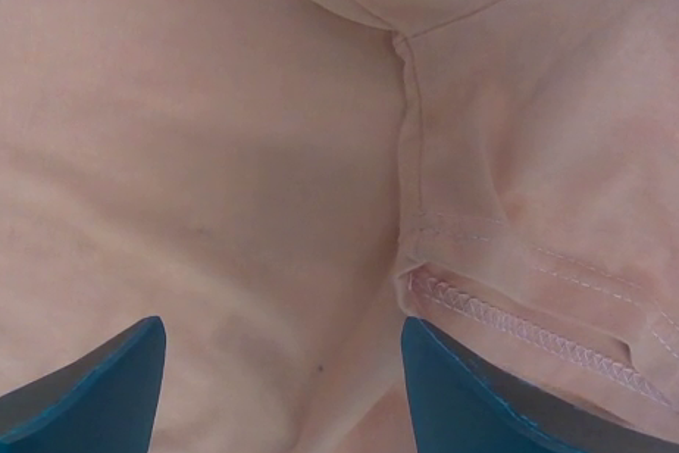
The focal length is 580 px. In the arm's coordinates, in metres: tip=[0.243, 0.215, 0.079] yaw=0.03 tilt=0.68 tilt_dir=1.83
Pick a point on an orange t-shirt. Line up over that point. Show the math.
Orange t-shirt: pixel (180, 131)
Where the gripper would land: (311, 282)
Offset right in the image ≈ -0.048 m
Offset up in the image ≈ 0.053 m
Image right, in the arm's axes = (cos(yaw), sin(yaw)) = (cos(0.03), sin(0.03)) = (1.000, 0.030)
Image up, in the arm's axes = (-sin(yaw), cos(yaw)) = (-0.030, 1.000)
Move = offset right × image right + offset up × image up = -0.048 × (1.000, 0.030) + 0.053 × (-0.030, 1.000) = (-0.050, 0.052) m
New position = tip + move = (0.243, 0.215) + (-0.050, 0.052) = (0.193, 0.267) m
Length of the move = √((-0.050)² + 0.052²) = 0.072 m
Lined up already (within 0.02 m)? 0.072 ≥ 0.02, so no
